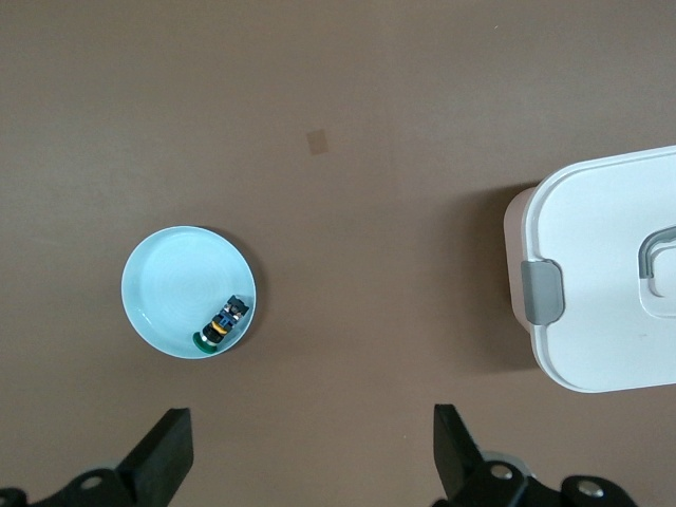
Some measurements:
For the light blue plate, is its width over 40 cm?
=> No
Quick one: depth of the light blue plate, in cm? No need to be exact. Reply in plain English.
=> It's roughly 57 cm from the lens.
